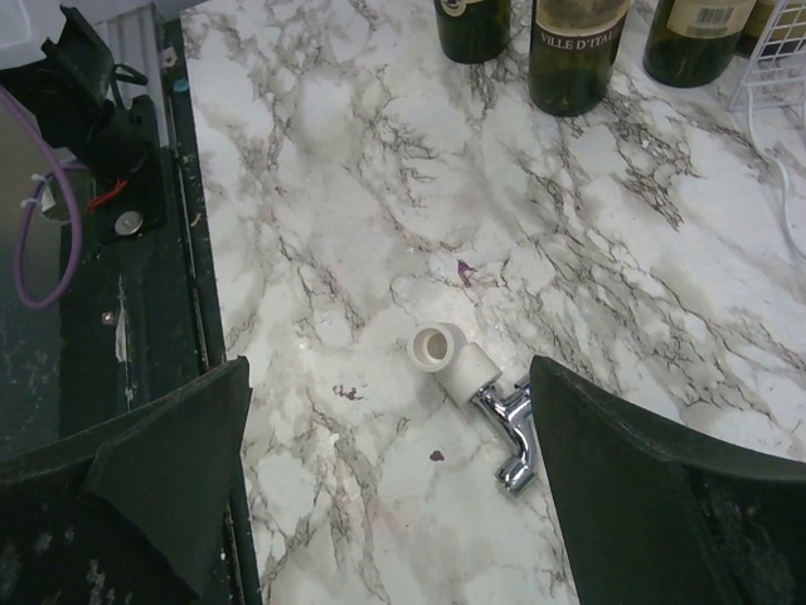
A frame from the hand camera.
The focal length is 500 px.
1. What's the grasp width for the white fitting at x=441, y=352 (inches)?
The white fitting at x=441, y=352: about 1.2 inches.
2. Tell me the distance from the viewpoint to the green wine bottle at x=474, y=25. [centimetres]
About 46.8 centimetres.
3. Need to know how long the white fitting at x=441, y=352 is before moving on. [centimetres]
It's 5.7 centimetres long.
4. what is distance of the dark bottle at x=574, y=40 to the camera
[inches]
15.1 inches, roughly.
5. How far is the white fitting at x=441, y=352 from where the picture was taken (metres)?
I'd estimate 0.333 metres.
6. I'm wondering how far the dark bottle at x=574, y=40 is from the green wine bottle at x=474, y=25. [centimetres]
roughly 12.5 centimetres
